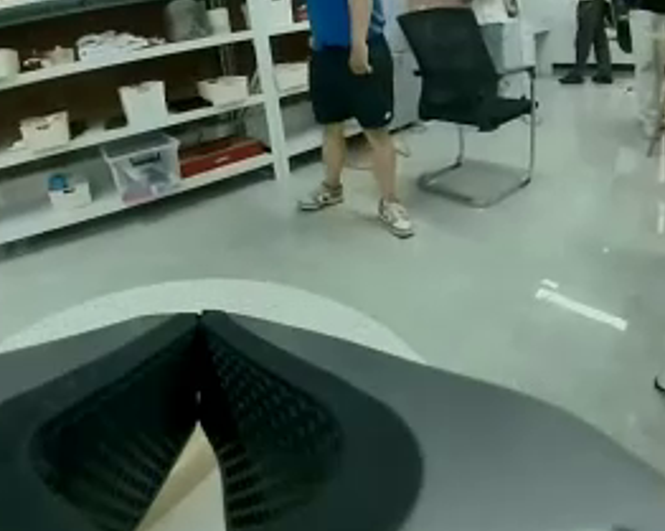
How far is the surface at 470,52 to the surface at 206,250? Reply in plain English. -> ~1.53m
What is the depth value of the surface at 206,250? Reply in plain English. -> 1.80m, roughly.
Kindly provide the distance between the surface at 151,283 and the surface at 95,156. Reply in plain English. -> Looks like 1.21m.
How far does the surface at 97,130 sit from the surface at 148,107? Reply in plain English. -> Estimated: 0.33m.
What depth does the camera see the surface at 470,52 at? Reply in plain English. -> It's roughly 1.58m from the lens.
What depth would a depth sensor at the camera report for the surface at 151,283? Reply in plain English. -> Estimated at 1.60m.
What's the depth to the surface at 97,130? Reply in plain English. -> 1.75m or so.
